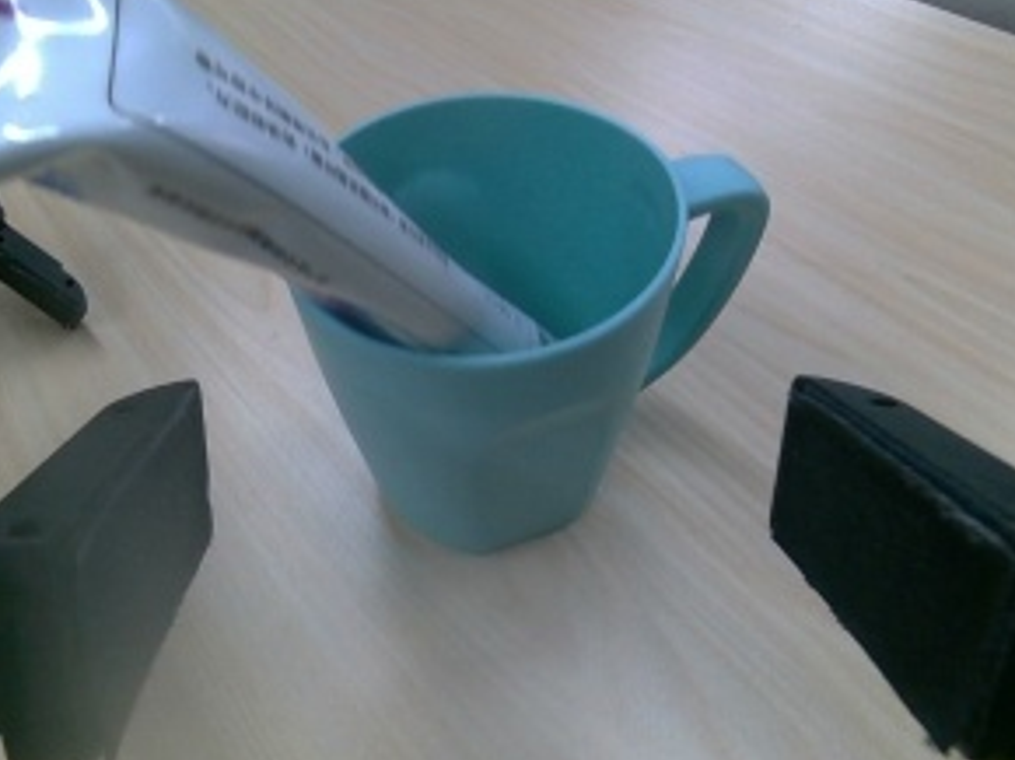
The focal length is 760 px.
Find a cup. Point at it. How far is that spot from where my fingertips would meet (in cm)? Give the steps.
Where the fingertips would meet: at (486, 418), depth ≈ 11.2 cm
Cup: at (554, 201), depth ≈ 20.2 cm
Ahead = object depth - fingertip depth = 20.2 - 11.2 = 9.0 cm
Right of the fingertips ≈ 2.5 cm
Down from the fingertips ≈ -5.2 cm
Total distance = √(ahead² + right² + down²) = √(9.0² + 2.5² + (-5.2)²) = 10.7 cm
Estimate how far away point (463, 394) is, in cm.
14.9
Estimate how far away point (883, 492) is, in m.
0.076
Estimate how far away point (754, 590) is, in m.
0.211
